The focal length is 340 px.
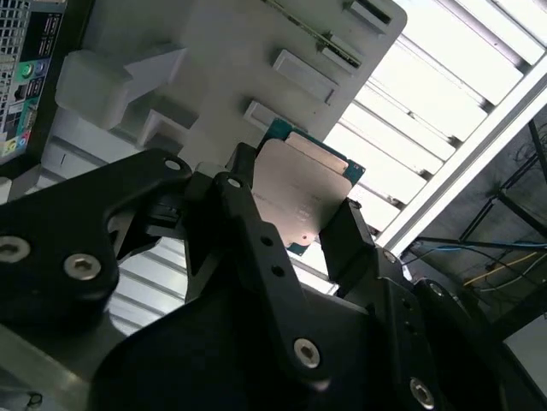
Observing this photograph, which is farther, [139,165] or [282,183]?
[282,183]

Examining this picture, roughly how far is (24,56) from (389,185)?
0.325 meters

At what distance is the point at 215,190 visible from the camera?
0.105 meters

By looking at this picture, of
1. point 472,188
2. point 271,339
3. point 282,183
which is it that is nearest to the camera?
point 271,339

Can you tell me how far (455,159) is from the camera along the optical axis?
32.7 cm

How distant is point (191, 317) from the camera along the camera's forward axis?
2.66 inches

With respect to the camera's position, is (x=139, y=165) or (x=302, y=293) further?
(x=139, y=165)

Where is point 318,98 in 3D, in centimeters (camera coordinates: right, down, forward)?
(4.0, -9.1, 29.3)

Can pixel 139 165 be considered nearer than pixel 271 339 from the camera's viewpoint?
No

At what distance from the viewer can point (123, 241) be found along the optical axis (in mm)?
94

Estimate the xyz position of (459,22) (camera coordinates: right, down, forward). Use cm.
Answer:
(15.2, -14.7, 27.2)

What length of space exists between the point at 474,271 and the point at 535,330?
342 mm

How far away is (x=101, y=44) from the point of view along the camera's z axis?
10.85 inches

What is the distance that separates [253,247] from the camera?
3.19 inches

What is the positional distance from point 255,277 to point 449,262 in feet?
5.007

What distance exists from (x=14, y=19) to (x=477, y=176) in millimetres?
1361

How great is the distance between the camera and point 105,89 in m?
0.159

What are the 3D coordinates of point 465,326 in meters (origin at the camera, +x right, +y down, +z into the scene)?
(0.056, 0.035, 0.096)

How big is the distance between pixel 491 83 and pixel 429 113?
0.185 feet

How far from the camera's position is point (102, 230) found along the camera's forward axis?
0.234 feet

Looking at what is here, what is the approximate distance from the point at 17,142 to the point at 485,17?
40.4 centimetres

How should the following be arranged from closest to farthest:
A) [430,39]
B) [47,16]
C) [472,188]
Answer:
[47,16] → [430,39] → [472,188]

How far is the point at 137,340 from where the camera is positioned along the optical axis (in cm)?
5.9
